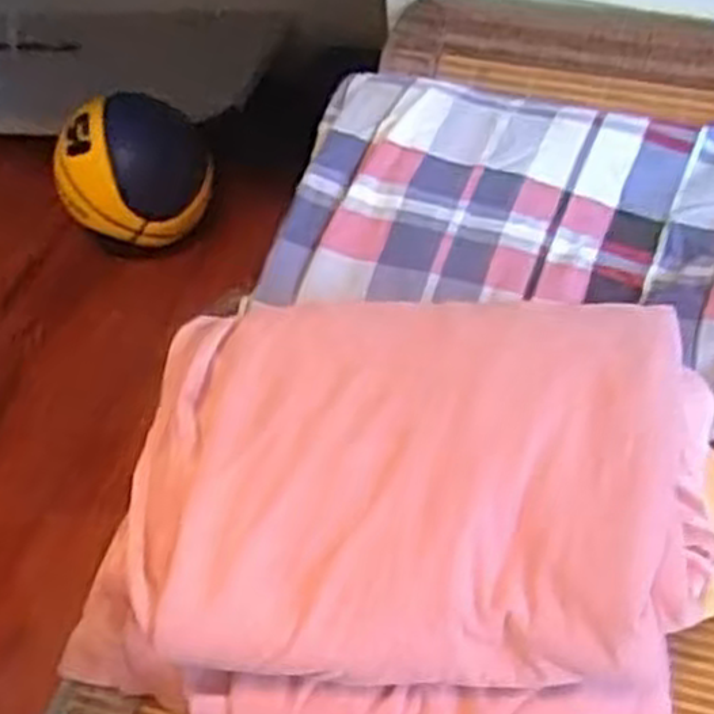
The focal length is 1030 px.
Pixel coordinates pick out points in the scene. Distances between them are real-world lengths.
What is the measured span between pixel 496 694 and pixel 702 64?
1.905 ft

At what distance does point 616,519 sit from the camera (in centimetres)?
48.9

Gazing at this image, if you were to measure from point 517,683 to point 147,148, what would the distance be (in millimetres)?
1250

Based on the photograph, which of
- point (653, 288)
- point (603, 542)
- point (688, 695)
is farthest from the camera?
point (653, 288)

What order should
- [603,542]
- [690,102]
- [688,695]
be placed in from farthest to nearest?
[690,102]
[688,695]
[603,542]

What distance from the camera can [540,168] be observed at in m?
0.765

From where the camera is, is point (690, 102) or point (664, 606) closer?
point (664, 606)

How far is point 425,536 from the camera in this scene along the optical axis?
508 mm

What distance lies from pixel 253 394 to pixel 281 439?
43mm

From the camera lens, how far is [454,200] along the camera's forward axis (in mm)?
756

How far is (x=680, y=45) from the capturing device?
0.865 meters

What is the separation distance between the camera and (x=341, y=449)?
0.536 m

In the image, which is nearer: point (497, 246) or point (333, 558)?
point (333, 558)

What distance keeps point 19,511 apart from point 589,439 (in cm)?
97.7

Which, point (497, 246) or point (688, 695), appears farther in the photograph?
point (497, 246)

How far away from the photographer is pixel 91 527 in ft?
4.315

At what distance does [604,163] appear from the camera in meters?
0.766

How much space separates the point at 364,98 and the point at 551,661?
492 millimetres

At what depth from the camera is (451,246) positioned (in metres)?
0.739

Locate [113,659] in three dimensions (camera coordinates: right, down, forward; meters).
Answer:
(-0.148, 0.183, 0.621)

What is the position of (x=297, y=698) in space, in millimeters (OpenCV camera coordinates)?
(-32, 180, 534)

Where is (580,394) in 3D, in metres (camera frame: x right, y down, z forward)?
(0.115, 0.019, 0.524)

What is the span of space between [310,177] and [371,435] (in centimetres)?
30.1
